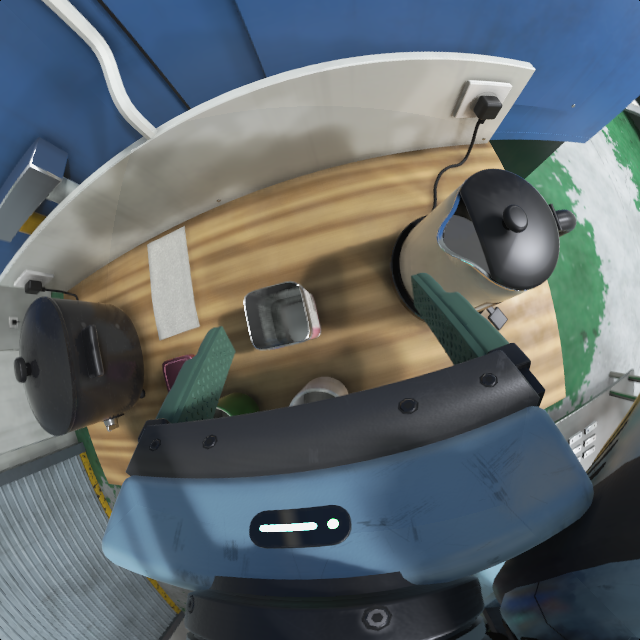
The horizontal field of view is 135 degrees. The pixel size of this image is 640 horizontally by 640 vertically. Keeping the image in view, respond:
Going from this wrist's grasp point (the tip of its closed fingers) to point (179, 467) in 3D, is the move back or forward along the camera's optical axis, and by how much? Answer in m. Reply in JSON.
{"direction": "back", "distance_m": 0.097}

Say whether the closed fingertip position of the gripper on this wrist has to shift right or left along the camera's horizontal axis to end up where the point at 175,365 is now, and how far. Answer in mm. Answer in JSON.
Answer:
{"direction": "left", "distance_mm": 258}

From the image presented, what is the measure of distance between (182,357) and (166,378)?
0.190 ft

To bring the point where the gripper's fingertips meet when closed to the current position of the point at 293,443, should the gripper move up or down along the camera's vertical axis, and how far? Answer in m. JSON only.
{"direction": "down", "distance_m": 0.030}

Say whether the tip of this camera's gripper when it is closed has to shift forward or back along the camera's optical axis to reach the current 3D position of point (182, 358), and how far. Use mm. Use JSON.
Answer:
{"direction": "forward", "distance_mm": 282}

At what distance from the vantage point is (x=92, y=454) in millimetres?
1388

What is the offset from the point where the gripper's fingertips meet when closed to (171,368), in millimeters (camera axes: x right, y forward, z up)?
(-268, 286, -90)

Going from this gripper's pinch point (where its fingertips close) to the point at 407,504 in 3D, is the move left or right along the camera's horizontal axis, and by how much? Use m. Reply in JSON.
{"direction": "right", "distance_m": 0.016}

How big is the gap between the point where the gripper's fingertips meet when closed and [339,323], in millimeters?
272

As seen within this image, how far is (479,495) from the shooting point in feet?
0.111

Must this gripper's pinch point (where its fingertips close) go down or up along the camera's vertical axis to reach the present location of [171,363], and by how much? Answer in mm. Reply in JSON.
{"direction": "down", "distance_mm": 81}

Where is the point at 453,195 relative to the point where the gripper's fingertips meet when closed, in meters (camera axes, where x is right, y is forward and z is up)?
(0.126, 0.063, 0.114)

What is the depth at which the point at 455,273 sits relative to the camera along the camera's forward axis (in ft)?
0.770

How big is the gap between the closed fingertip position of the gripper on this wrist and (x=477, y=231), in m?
0.158

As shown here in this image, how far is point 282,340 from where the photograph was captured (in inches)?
16.91

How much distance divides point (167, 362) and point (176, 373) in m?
0.027

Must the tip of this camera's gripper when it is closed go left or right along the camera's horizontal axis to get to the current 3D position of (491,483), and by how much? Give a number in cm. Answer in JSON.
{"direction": "right", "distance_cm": 3.1}

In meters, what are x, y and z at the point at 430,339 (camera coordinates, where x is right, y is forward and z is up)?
(0.174, 0.405, -0.031)

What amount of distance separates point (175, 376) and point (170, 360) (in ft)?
0.099

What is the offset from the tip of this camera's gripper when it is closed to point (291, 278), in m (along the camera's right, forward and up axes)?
(-0.044, 0.281, 0.064)
